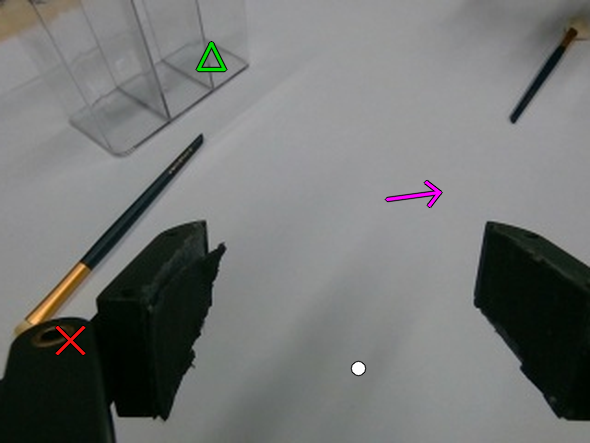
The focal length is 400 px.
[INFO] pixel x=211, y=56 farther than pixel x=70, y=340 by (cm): 21.0
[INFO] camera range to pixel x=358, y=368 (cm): 19.1
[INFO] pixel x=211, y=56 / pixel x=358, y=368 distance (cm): 22.0
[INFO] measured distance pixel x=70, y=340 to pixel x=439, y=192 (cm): 22.7
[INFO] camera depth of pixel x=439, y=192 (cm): 25.0
